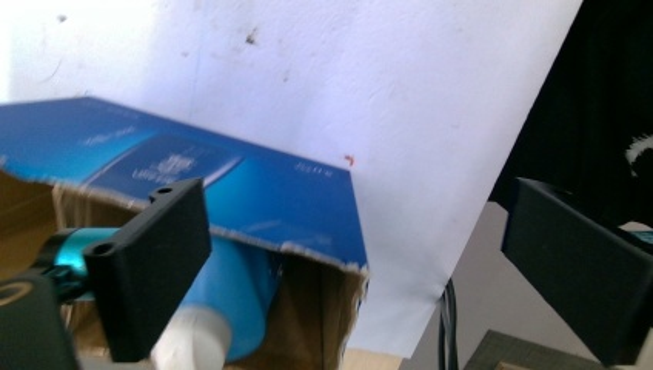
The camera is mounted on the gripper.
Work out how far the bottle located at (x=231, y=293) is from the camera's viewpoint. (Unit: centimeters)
16.5 cm.

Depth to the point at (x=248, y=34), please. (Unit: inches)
11.0 in.

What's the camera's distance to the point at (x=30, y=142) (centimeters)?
17.8 cm.

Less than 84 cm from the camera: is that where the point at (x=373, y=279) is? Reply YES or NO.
YES.

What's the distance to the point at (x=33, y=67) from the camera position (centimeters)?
28.7 cm.

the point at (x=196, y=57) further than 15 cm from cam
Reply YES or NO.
YES.

